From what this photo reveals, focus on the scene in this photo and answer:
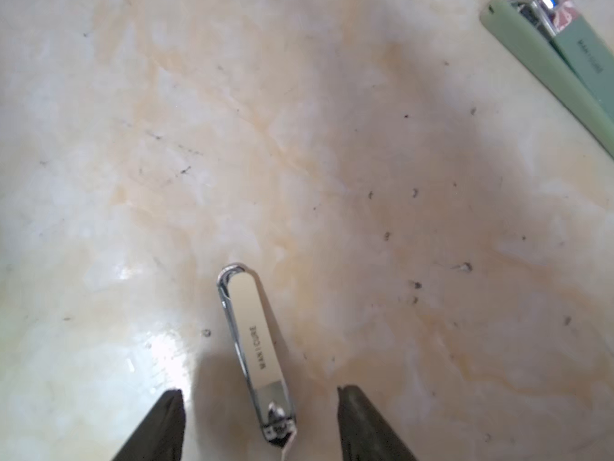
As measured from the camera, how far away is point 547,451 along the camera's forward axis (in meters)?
0.120

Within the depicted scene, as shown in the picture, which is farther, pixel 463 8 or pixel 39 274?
pixel 463 8

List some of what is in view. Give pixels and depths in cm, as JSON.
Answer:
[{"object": "silver clipper", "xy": [255, 351], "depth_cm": 10.8}, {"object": "green clipper", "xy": [584, 89], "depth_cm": 13.5}]

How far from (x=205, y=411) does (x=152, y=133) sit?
3.94 inches

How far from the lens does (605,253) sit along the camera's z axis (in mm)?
135

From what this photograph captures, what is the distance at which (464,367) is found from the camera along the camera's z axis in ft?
0.394

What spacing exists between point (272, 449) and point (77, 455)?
0.227ft

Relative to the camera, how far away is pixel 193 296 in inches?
4.25

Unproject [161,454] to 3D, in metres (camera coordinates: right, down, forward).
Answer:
(-0.038, 0.054, 0.072)

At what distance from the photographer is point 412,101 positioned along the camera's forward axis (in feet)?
0.435

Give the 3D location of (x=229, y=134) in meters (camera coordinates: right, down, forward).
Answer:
(-0.031, -0.035, 0.119)

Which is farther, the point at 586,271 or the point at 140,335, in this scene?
the point at 586,271

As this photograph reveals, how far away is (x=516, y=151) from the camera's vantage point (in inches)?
5.34

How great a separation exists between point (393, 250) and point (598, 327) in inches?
3.03

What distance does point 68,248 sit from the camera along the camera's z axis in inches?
4.05

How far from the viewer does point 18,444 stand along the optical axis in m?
0.091

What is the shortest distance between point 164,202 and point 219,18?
0.247 feet
